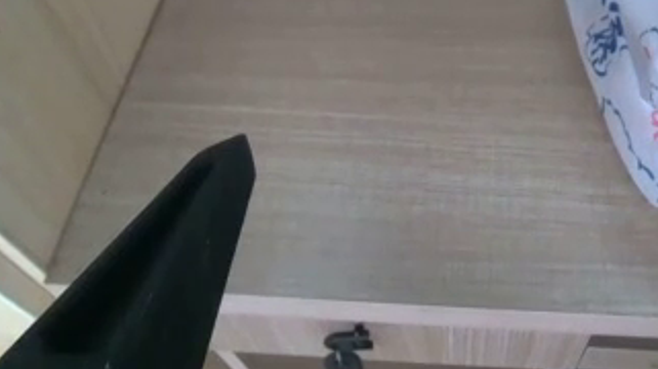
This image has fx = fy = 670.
- What's the distance from my viewpoint to pixel (x=314, y=249)? Measure in cm.
= 38.7
- Is pixel (x=431, y=298) nearer the camera than pixel (x=117, y=101) is?
= yes
- How far off is pixel (x=406, y=224) from whoever took this picture? Measure in cm.
= 38.7
- In this picture, how far from the camera is pixel (x=400, y=189)? Measure in cm.
= 40.1
- Quick check: how far is pixel (x=499, y=255) from pixel (x=50, y=97)? Measure in cm.
= 26.1
- Range to pixel (x=499, y=255)? Measure in cm.
= 36.8
